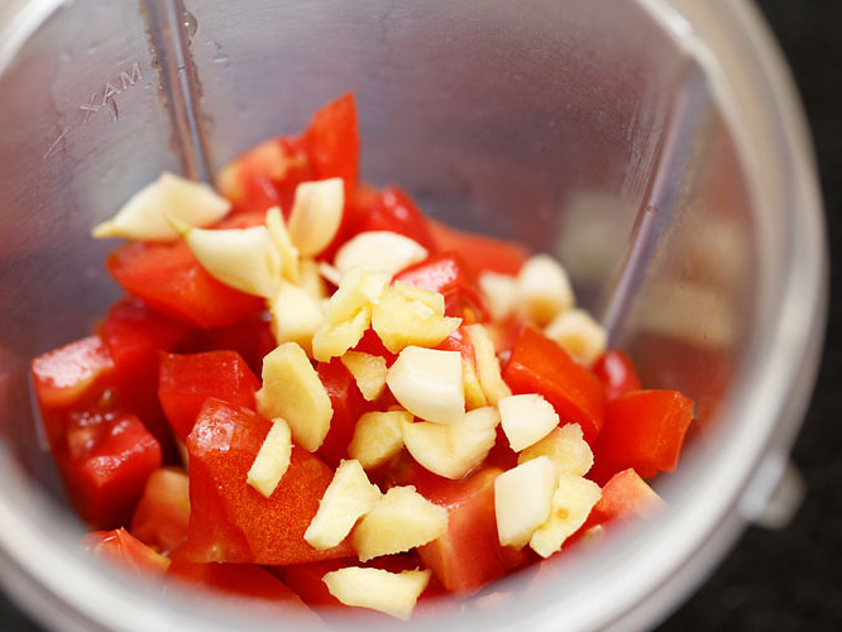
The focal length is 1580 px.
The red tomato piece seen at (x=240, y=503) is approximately 26mm in width.
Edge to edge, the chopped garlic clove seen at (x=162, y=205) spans 10mm.
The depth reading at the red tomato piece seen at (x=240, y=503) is 232mm.
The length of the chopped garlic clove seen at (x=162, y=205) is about 23mm.
